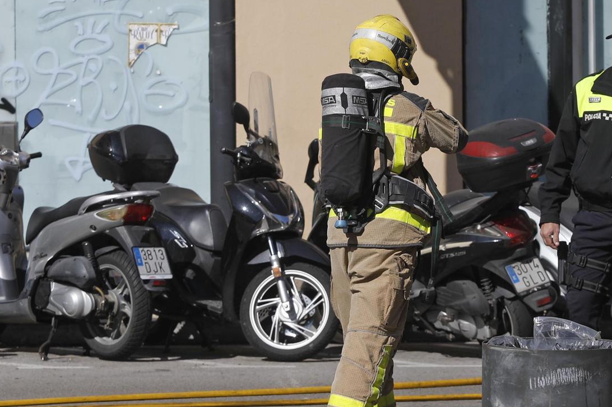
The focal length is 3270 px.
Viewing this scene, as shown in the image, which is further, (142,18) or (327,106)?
(142,18)

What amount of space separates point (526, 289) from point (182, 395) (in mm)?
3149

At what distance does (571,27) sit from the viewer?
97.4ft

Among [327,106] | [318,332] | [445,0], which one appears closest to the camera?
[327,106]

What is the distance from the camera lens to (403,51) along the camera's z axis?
14.0 m

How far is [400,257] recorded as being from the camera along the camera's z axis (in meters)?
13.8

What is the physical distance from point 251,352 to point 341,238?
899 centimetres

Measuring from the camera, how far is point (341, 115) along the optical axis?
13.5 metres

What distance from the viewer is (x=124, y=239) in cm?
2137

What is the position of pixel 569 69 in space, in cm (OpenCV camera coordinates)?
(239, -122, 2967)

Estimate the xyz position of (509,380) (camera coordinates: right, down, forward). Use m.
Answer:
(0.62, 0.54, 9.99)

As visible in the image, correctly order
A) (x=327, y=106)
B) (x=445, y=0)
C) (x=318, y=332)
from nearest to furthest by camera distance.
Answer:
(x=327, y=106)
(x=318, y=332)
(x=445, y=0)

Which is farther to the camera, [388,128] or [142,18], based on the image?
[142,18]

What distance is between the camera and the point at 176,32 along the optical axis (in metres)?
29.2

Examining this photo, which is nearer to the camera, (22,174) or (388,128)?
(388,128)

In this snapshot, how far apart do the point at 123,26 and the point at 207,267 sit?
753 centimetres

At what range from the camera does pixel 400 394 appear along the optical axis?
61.7ft

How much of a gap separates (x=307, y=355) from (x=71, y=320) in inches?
62.3

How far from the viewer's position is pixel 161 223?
2233 cm

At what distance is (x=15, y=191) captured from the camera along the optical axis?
22.8 meters

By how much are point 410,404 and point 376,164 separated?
4437 millimetres

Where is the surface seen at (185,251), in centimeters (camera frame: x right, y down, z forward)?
(-81, 32, 2190)

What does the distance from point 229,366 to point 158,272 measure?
2.61ft
